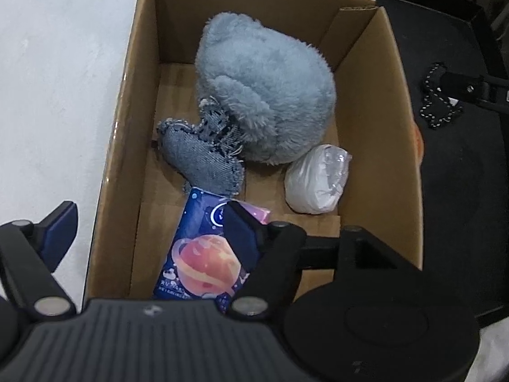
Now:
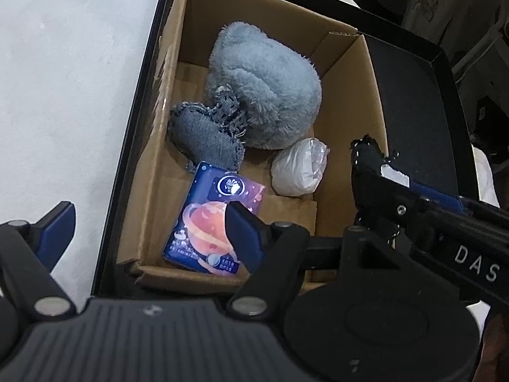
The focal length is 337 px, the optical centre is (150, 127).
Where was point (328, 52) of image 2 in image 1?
[341, 34]
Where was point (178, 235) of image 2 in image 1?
[167, 274]
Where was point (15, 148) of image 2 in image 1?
[4, 182]
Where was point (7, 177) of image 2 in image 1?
[0, 212]
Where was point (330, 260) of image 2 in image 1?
on the gripper
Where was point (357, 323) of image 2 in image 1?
on the gripper
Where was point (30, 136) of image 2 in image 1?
[18, 167]
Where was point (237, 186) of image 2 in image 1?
hidden
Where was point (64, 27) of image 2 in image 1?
[47, 41]
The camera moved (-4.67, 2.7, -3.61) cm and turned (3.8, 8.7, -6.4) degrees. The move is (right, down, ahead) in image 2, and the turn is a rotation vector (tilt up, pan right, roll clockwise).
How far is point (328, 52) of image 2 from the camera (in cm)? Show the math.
In image 1: (341, 34)
Lens distortion: too large to triangulate
Depth ~ 25.9 cm
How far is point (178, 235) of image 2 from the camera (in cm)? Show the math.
In image 1: (167, 274)
Lens distortion: too large to triangulate
Depth ~ 21.4 cm
